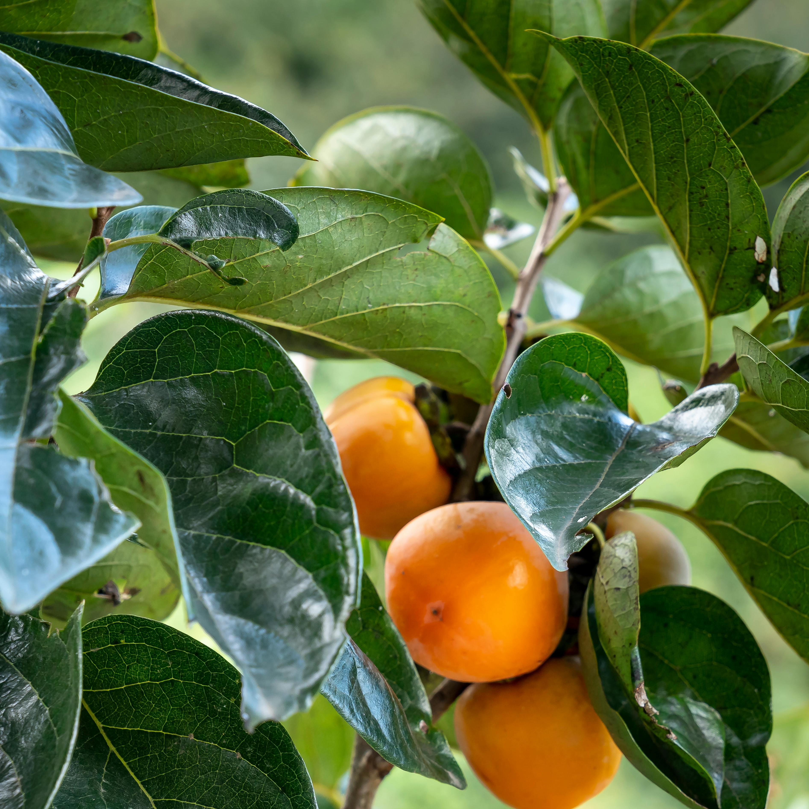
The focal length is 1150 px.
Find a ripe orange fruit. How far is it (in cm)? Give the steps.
Location: (474, 593)
Edges: (407, 525), (541, 663)
Size in the image = √((541 - 407)² + (663 - 525)²) = 192 px
Physical size ≈ 7.3 cm
Distance from the camera = focal length × physical size / size in the image = 1150 × 7.3 / 192 = 43.7 cm
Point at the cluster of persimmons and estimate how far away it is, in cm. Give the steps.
Location: (485, 603)
Edges: (358, 386), (592, 796)
Size in the image = √((592 - 358)² + (796 - 386)²) = 472 px
Physical size ≈ 18.8 cm
Distance from the camera = focal length × physical size / size in the image = 1150 × 18.8 / 472 = 45.8 cm
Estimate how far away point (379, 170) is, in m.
0.587
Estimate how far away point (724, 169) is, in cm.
42.0
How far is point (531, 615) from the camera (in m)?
0.435
